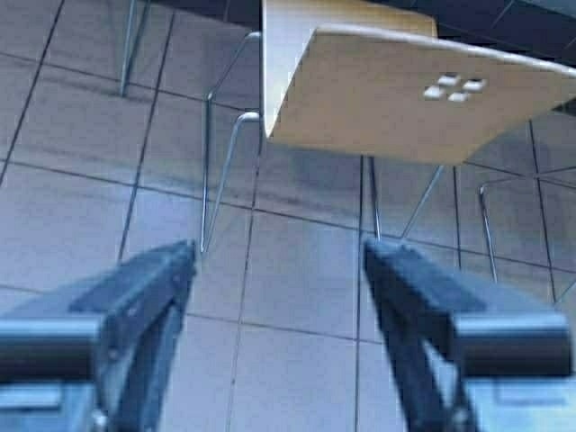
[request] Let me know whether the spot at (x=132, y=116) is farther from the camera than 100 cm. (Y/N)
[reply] Y.
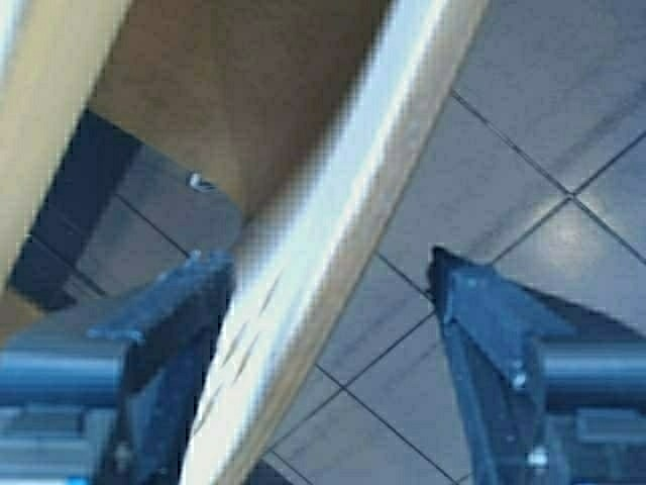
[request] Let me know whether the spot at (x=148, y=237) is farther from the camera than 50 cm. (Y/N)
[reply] Y.
